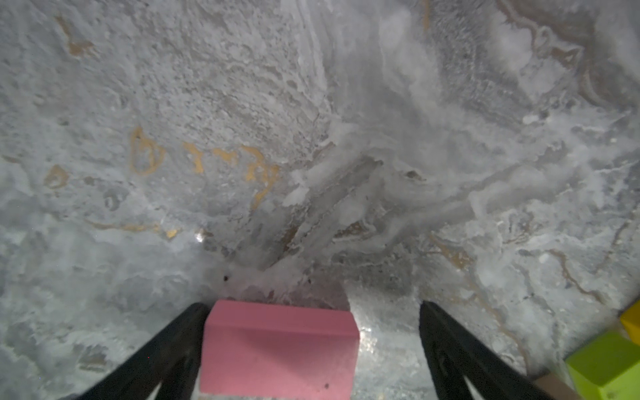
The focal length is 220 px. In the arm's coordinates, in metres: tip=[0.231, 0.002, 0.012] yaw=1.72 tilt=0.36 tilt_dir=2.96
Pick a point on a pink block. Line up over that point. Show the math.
Pink block: at (274, 350)
Where the gripper would land: (315, 315)
Error right in the image ≈ -0.017 m
Error up in the image ≈ -0.005 m
Image right, in the arm's axes = (cos(yaw), sin(yaw)) = (cos(1.72), sin(1.72)) = (-0.149, 0.989)
Image up, in the arm's axes = (-sin(yaw), cos(yaw)) = (-0.989, -0.149)
Move = error right * image right + error up * image up = -0.017 * (-0.149, 0.989) + (-0.005) * (-0.989, -0.149) = (0.007, -0.016) m
New position = tip + move = (0.231, 0.002) + (0.007, -0.016) = (0.238, -0.014) m
Length of the move = sqrt(0.007^2 + (-0.016)^2) = 0.017 m
Lined up before moving (within 0.02 m)? 0.017 < 0.02, so yes
